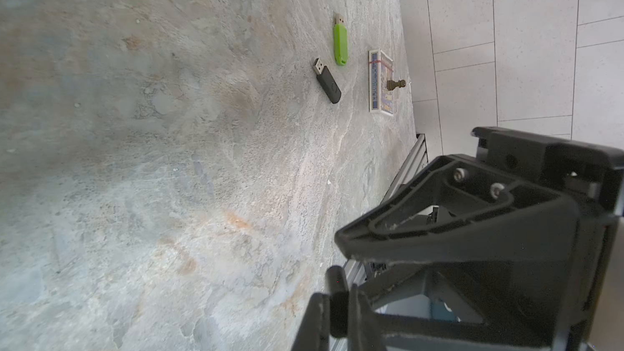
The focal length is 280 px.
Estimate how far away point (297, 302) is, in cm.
25.7
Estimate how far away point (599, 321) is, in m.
0.112
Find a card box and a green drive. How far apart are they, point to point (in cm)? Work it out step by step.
Card box: at (380, 81), depth ≈ 41.0 cm
Green drive: at (340, 45), depth ≈ 32.9 cm
Offset in the image plane ≈ 6.2 cm
Depth offset = 41.0 - 32.9 = 8.1 cm
Distance = sqrt(offset in the image plane^2 + depth offset^2) = sqrt(6.2^2 + 8.1^2) = 10.2 cm
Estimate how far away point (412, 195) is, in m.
0.133
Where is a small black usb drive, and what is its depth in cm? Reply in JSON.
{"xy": [338, 315], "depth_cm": 8.8}
